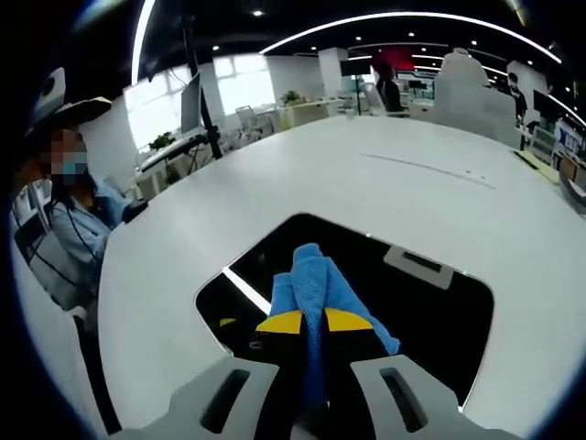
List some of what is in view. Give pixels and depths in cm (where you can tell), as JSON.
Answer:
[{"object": "mirror", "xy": [430, 316]}, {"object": "seated person", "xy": [64, 220]}, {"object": "blue cloth", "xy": [313, 280], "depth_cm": 12.2}]

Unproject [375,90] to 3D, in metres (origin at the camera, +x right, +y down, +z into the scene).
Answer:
(0.713, -1.350, 1.504)

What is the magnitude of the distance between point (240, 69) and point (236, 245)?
5679mm

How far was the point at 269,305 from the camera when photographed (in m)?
0.14

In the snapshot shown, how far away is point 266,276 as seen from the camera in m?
0.16

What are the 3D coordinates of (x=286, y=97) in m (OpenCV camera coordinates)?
(-0.401, -2.752, 3.527)

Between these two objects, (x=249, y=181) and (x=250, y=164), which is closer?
(x=249, y=181)

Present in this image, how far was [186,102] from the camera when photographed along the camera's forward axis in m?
0.59

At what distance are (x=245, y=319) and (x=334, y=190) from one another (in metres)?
0.21

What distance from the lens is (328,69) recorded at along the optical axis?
4.51 meters

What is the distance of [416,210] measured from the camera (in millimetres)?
206

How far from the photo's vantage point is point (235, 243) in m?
0.21

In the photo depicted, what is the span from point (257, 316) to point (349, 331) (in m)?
0.08

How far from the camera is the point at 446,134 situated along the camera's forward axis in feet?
1.63

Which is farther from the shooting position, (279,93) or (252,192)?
(279,93)

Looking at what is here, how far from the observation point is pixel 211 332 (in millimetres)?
124

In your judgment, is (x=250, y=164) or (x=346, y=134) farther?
(x=346, y=134)
